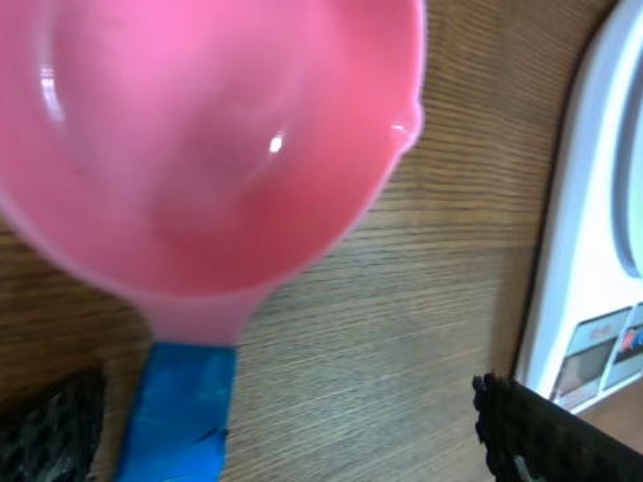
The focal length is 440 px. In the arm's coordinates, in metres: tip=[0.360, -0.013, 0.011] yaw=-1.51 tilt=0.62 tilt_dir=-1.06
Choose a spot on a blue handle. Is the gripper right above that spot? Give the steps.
Blue handle: at (180, 410)
Spot straight below the gripper: (238, 347)
Offset right in the image ≈ -0.025 m
Offset up in the image ≈ 0.004 m
Image right, in the arm's axes = (cos(yaw), sin(yaw)) = (cos(-1.51), sin(-1.51)) = (0.061, -0.998)
Image up, in the arm's axes = (-sin(yaw), cos(yaw)) = (0.998, 0.061)
Move = offset right × image right + offset up × image up = -0.025 × (0.061, -0.998) + 0.004 × (0.998, 0.061) = (0.002, 0.025) m
Goal = tip + move = (0.360, -0.013) + (0.002, 0.025) = (0.362, 0.012) m
Distance to move = √(0.002² + 0.025²) = 0.025 m
Lined up (within 0.02 m)? 0.025 ≥ 0.02, so no
